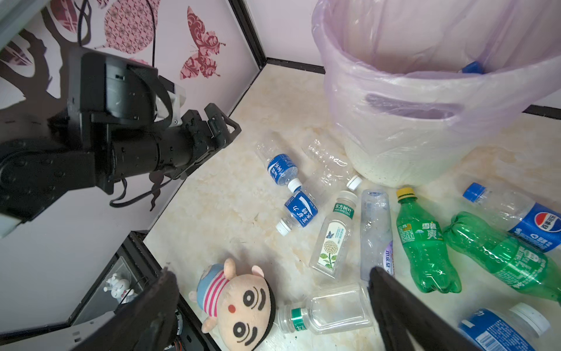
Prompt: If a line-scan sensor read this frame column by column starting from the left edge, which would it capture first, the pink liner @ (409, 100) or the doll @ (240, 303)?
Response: the doll

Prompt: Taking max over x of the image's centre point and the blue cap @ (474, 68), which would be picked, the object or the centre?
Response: the object

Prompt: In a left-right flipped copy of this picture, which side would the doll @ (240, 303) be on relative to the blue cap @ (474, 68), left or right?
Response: right

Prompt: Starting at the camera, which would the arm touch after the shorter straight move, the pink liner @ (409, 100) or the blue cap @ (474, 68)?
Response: the pink liner

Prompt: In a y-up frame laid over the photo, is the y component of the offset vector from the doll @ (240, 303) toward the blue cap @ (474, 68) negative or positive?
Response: positive

